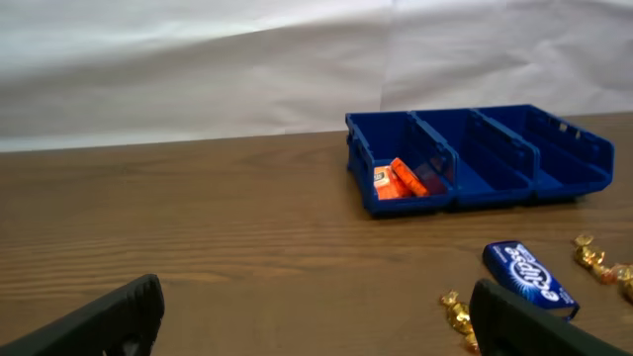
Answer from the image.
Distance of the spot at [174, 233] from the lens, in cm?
Around 37.9 centimetres.

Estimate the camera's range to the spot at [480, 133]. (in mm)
Around 464 millimetres.

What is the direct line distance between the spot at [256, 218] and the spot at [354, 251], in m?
Around 0.131 metres.

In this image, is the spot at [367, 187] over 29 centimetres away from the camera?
Yes.

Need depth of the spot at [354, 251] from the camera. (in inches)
Around 13.7 inches.

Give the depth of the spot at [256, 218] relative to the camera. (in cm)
Around 40.3 centimetres.

